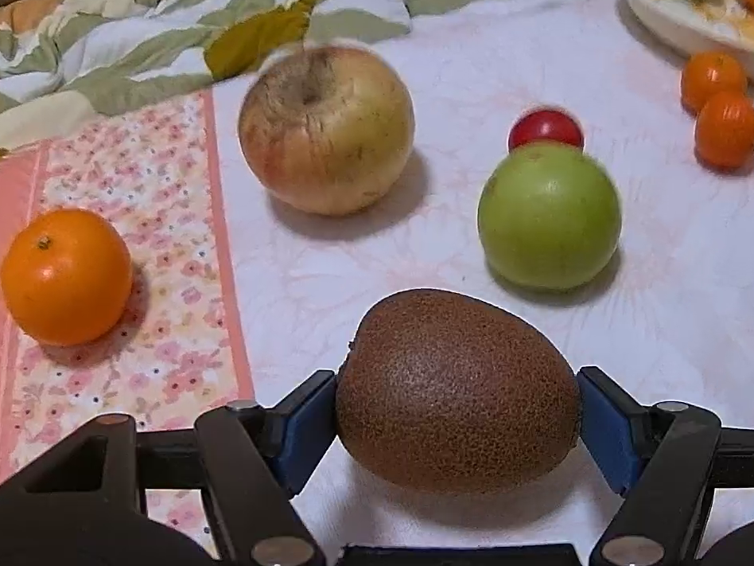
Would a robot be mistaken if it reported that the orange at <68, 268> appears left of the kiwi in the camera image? no
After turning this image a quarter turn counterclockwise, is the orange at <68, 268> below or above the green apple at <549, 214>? below
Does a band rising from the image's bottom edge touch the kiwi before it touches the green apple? yes
